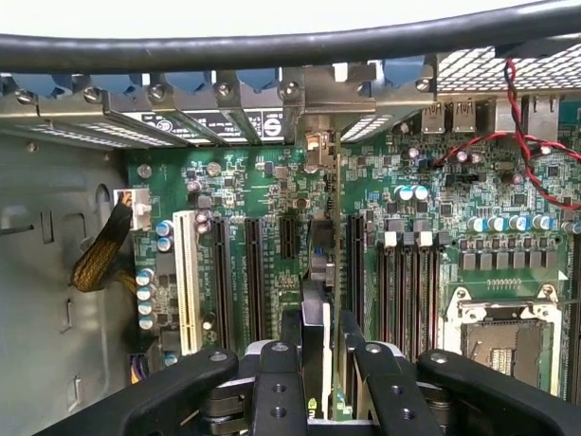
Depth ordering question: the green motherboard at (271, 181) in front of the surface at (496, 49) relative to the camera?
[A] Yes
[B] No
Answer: B
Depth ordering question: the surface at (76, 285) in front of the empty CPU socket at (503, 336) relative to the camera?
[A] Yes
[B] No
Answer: A
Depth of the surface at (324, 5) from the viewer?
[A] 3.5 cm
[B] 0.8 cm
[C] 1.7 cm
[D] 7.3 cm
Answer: D
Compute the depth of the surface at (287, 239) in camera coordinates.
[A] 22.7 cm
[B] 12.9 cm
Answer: A
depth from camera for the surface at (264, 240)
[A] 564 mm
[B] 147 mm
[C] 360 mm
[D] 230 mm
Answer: D
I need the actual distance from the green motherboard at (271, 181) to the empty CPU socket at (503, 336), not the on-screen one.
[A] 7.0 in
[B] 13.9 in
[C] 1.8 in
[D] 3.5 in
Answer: A
